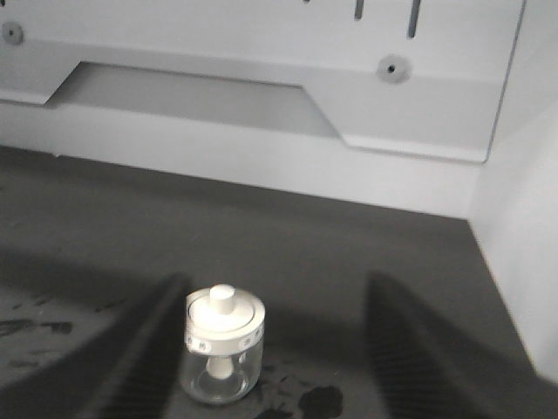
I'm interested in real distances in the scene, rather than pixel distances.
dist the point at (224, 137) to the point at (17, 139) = 0.571 m
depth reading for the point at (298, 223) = 0.803 m
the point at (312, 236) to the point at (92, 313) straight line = 0.375 m
